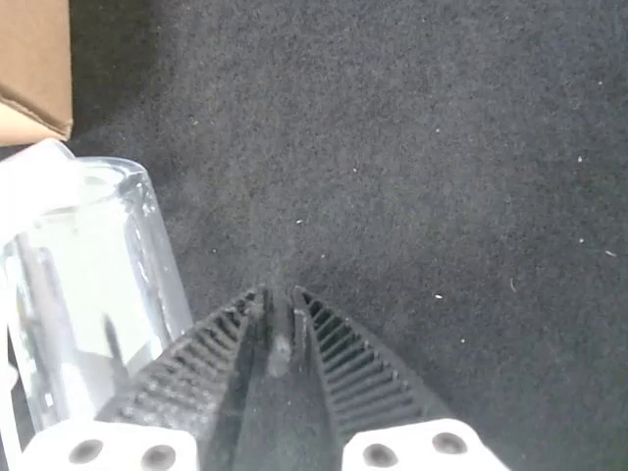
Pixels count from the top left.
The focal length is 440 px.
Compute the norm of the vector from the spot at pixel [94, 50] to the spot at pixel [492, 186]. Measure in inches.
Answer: 6.1 in
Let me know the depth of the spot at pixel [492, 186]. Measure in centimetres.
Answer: 15.5 cm
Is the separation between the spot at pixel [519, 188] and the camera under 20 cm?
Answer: Yep
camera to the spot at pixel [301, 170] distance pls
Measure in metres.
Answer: 0.160 m
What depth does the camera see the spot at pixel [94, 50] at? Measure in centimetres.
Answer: 16.9 cm
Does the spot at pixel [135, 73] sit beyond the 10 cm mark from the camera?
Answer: Yep
